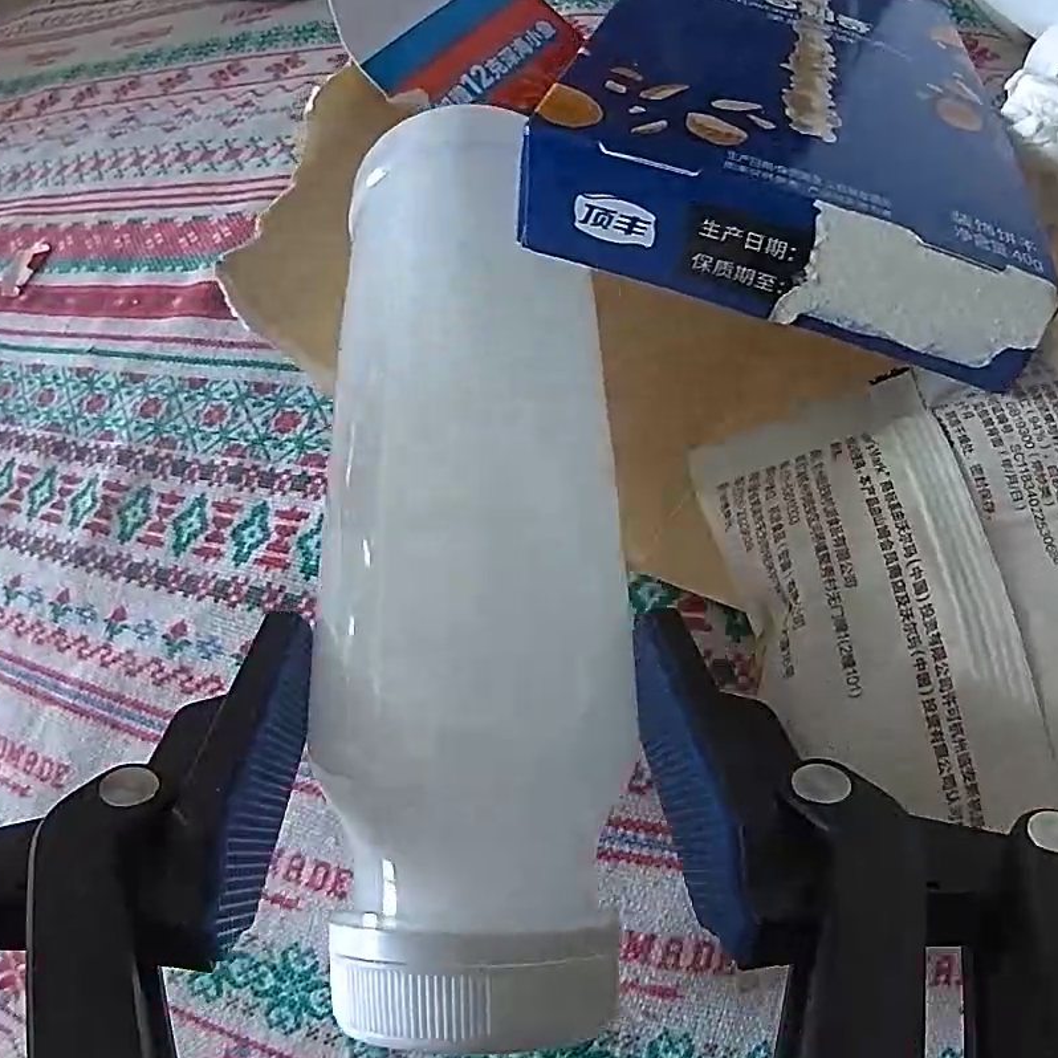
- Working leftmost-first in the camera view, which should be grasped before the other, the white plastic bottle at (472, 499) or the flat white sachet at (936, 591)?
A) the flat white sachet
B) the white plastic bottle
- B) the white plastic bottle
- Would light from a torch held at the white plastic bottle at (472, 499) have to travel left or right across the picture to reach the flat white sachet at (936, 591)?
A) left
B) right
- B) right
